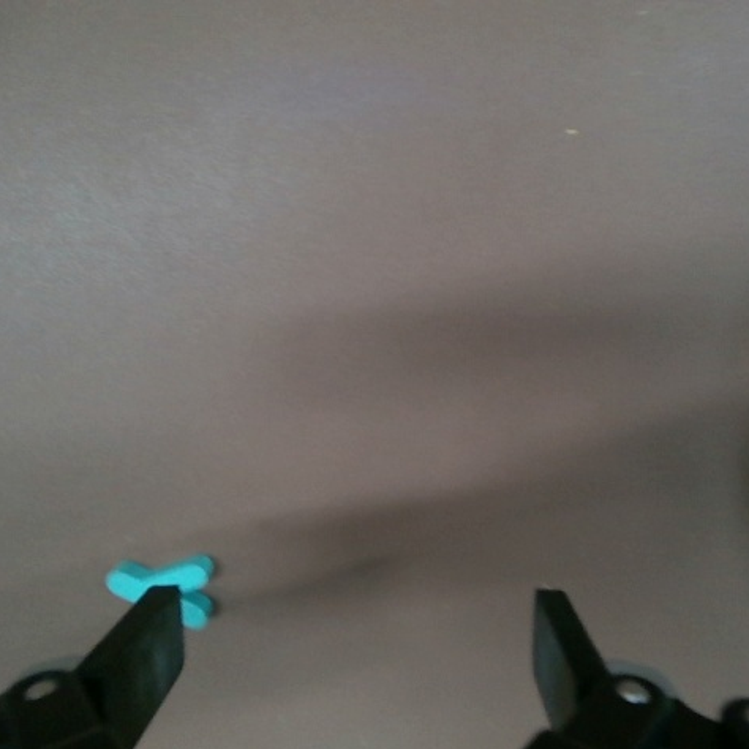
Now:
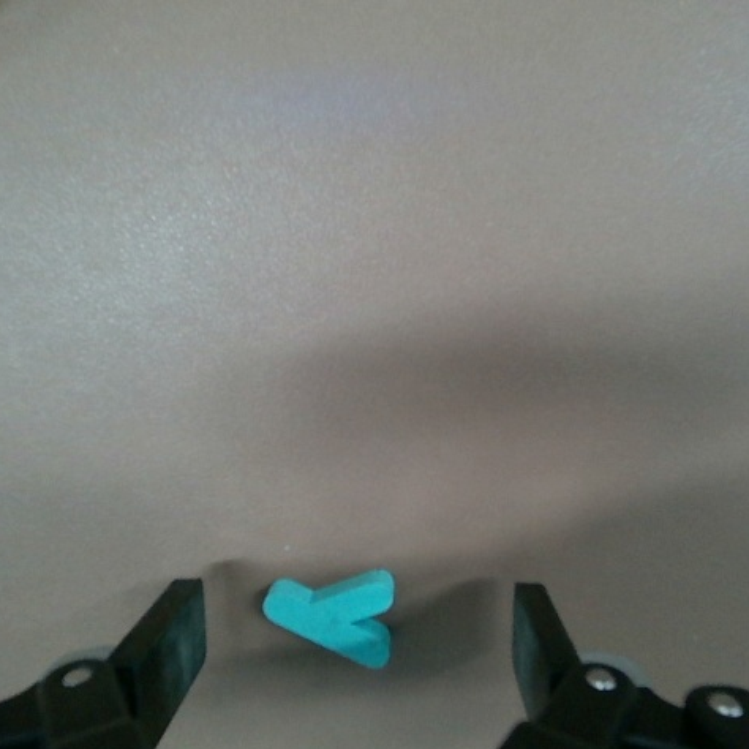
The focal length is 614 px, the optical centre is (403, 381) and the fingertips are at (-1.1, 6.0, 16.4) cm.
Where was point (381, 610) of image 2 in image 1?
[198, 586]
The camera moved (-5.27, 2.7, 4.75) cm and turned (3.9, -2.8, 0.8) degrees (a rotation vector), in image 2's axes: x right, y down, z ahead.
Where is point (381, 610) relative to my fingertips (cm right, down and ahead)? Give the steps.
Match in image 1: (198, 586)
Lens distortion: small
Corrected for the turn = (198, 586) rotated by (-3.9, 2.8, -0.8) degrees = (229, 633)
Parallax in x = 229 - 381 = -152 px
Pixels from centre = 229 - 403 = -174 px
Depth = (focal length * move right - pixels from centre * move ahead) / parallax = (614 * (-5.27) - (-174) * 4.75) / (-152) = (-3235.78 - (-826.5)) / (-152) = -2409.28 / (-152) = 15.9 cm
Right of the camera = (x - centre x) * depth / focal length = (381 - 403) * 15.9 / 614 = -0.6 cm
Down from the camera = (y - centre y) * depth / focal length = (610 - 381) * 15.9 / 614 = 5.9 cm
From the fingertips = (right, down, depth) - fingertips = (-0.6, 5.9, 15.9) - (-1.1, 6.0, 16.4) = (0.5, -0.1, -0.5) cm
Between the fingers? yes
